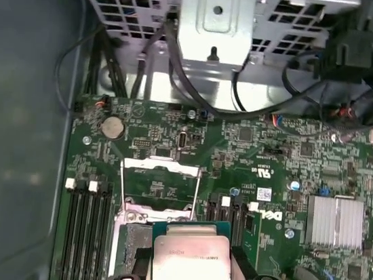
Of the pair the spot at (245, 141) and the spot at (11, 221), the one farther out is the spot at (245, 141).
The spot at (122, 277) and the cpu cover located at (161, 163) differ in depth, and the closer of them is the spot at (122, 277).
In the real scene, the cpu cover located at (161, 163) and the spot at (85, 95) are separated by 9.8 centimetres, point to point.
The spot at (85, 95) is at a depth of 25.3 centimetres.
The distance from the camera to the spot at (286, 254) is 24.2 centimetres.
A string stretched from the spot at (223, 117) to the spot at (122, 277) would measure 16.7 centimetres.
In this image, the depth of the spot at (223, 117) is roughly 24.2 centimetres.
